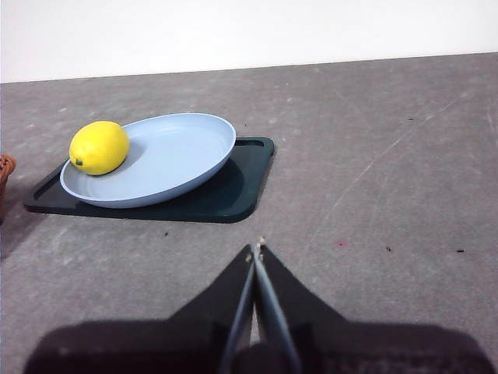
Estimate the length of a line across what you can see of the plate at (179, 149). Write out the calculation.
Real span ≈ 19.0 cm
Edges: (62, 185), (235, 138)
Span in the image = √((235 - 62)² + (185 - 138)²) = 179 px
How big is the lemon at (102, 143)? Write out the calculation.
Real span ≈ 6.8 cm
Edges: (78, 168), (120, 127)
Span in the image = √((120 - 78)² + (168 - 127)²) = 59 px
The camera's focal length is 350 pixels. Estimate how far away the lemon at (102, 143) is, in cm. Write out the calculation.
Distance from the camera = focal length × real span / span in the image = 350 × 6.8 / 59 = 40.3 cm
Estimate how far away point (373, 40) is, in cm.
69.1
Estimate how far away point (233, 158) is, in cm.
42.8
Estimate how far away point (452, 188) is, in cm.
33.8
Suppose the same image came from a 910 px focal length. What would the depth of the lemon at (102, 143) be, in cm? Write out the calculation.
Distance from the camera = focal length × real span / span in the image = 910 × 6.8 / 59 = 104.9 cm
